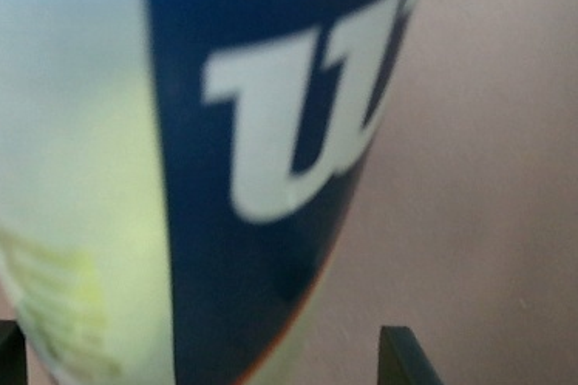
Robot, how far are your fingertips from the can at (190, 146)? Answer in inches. About 3.9 inches.
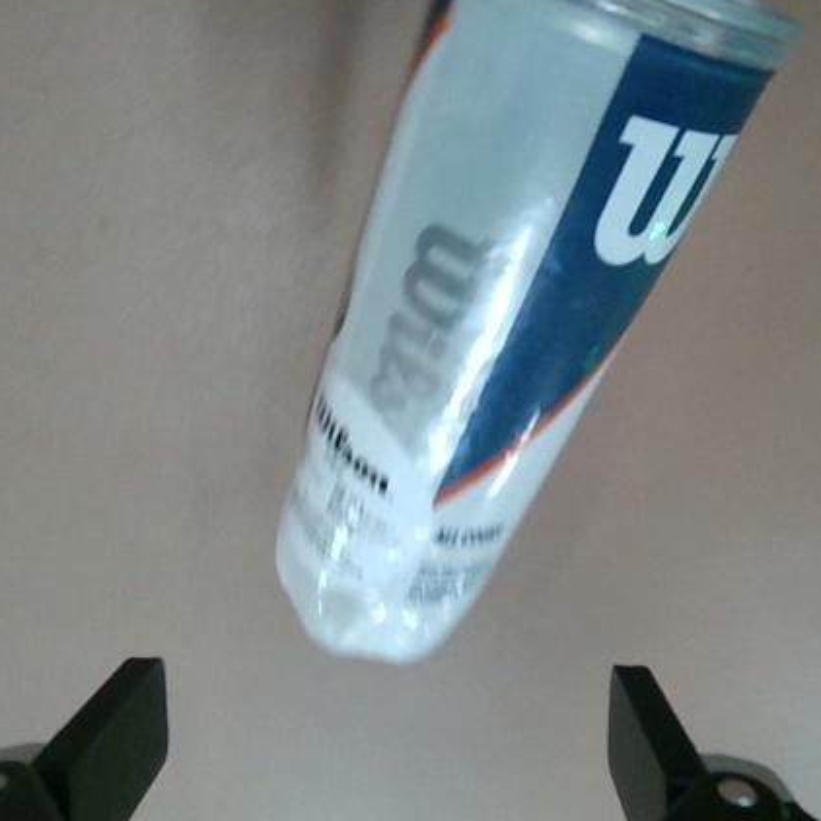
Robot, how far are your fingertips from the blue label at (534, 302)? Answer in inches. About 3.7 inches.
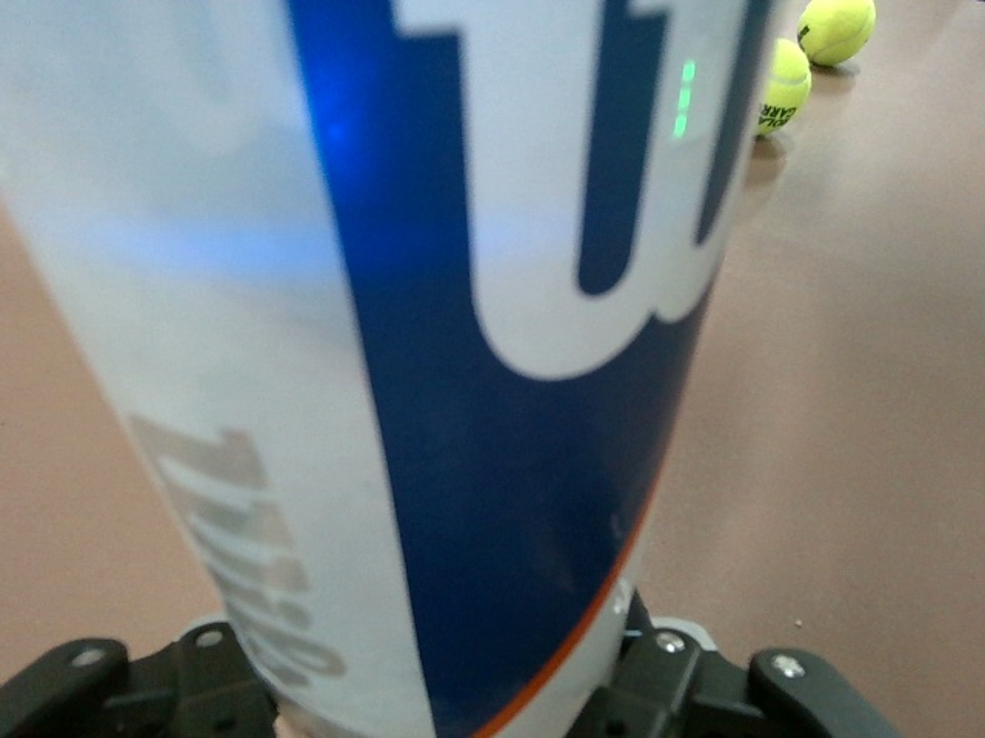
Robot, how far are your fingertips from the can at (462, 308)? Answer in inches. About 4.8 inches.
